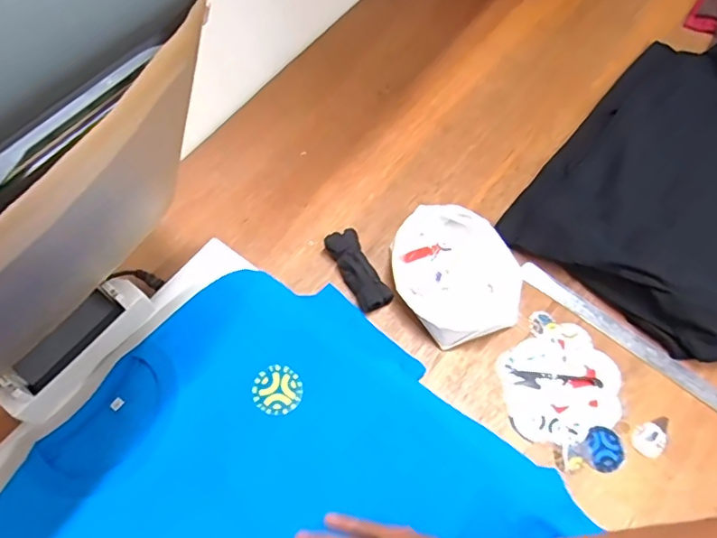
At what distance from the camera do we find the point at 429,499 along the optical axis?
1.935 ft

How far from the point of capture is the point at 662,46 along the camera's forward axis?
0.989m

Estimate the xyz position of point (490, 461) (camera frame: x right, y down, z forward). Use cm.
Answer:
(14.8, 21.6, 61.3)

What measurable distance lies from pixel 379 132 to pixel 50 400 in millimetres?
621

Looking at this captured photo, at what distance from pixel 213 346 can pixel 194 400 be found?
0.210ft

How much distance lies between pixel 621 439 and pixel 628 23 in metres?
0.771

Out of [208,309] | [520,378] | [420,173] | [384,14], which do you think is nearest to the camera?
[208,309]

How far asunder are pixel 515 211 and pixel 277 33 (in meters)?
0.533

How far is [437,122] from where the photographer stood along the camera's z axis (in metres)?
0.914

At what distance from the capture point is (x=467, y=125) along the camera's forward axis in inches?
35.08

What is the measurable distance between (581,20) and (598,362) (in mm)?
678

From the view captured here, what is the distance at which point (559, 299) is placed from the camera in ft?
2.578

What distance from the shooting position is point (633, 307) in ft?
2.455

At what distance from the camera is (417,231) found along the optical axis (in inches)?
33.04

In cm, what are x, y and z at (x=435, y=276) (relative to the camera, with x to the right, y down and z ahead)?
(11.1, 1.1, 78.7)

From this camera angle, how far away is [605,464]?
691 millimetres

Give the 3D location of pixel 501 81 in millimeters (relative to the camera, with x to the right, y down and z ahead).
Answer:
(259, -339, 992)

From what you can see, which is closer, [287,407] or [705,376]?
[287,407]

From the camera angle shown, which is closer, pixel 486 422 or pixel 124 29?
pixel 124 29

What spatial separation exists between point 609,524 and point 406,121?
0.658 m

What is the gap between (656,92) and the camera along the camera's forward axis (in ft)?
3.144

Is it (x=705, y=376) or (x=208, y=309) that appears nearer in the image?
(x=208, y=309)

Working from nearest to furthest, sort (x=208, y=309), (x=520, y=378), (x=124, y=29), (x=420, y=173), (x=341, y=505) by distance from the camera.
(x=124, y=29) → (x=341, y=505) → (x=208, y=309) → (x=520, y=378) → (x=420, y=173)
